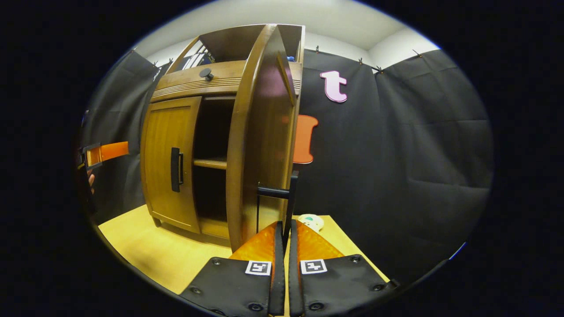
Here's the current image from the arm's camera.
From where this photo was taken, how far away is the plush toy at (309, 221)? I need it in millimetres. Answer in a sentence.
From the viewpoint of this photo, the plush toy at (309, 221) is 627 mm away.

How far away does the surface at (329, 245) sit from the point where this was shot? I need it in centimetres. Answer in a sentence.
In camera coordinates, the surface at (329, 245) has a depth of 8.3 cm.

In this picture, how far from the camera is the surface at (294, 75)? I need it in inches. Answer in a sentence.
The camera is separated from the surface at (294, 75) by 13.1 in.

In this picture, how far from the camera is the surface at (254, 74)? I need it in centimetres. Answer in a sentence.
The surface at (254, 74) lies at roughly 9.8 cm from the camera.

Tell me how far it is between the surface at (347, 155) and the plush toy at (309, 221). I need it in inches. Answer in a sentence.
A string stretched from the surface at (347, 155) to the plush toy at (309, 221) would measure 19.2 in.

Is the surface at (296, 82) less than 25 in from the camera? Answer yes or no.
yes

